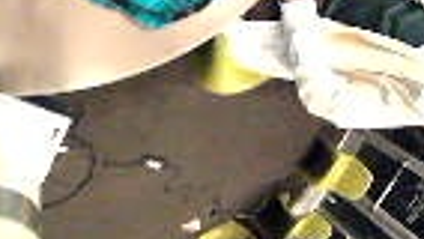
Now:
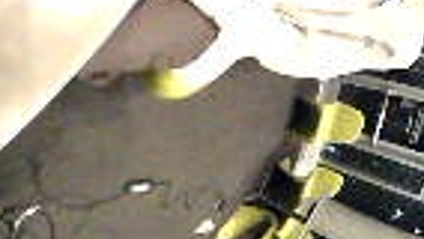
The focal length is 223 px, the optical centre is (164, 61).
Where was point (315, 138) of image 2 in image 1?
[320, 183]
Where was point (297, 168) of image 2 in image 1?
[294, 205]
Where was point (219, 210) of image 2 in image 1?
[210, 215]
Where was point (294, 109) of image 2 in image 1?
[311, 148]
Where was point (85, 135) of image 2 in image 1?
[128, 102]
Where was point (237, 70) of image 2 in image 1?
[274, 91]
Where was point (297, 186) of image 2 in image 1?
[287, 222]
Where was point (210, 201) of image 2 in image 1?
[206, 203]
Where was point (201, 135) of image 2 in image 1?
[221, 139]
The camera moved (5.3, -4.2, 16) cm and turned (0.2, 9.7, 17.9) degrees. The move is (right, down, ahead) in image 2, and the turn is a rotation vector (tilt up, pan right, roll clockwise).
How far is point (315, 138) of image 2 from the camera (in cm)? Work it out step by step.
In image 1: (320, 183)
Lens distortion: too large to triangulate
Estimated depth ≈ 202.5 cm
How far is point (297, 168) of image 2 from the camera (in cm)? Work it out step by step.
In image 1: (294, 205)
Lens distortion: too large to triangulate
Estimated depth ≈ 275.0 cm
